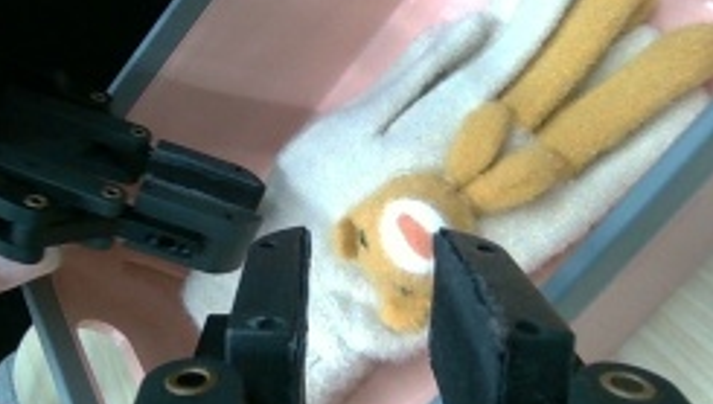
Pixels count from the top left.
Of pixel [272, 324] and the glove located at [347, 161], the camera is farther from the glove located at [347, 161].
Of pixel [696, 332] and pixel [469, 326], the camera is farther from pixel [696, 332].
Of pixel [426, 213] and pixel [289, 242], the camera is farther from pixel [426, 213].
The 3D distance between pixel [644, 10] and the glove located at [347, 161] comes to 4.3 inches.
